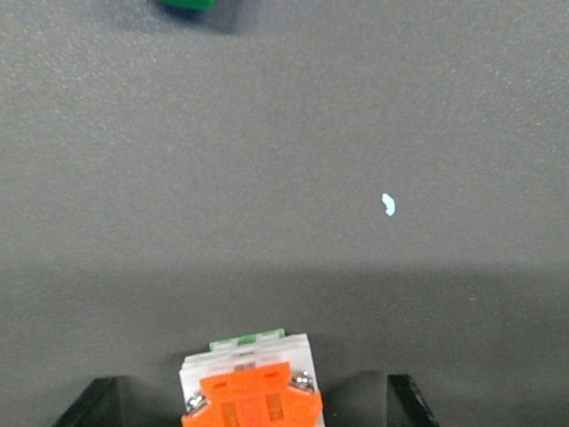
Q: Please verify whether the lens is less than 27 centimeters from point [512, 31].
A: yes
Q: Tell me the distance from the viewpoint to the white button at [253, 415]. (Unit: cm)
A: 12.3 centimeters
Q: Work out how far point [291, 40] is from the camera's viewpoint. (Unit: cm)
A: 14.4 centimeters
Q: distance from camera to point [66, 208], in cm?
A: 14.4 centimeters
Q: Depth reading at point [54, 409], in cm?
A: 14.8 centimeters
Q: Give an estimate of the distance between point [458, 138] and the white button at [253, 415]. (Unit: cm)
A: 10.2 centimeters
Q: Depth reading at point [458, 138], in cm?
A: 14.9 centimeters
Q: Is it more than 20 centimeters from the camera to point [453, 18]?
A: no
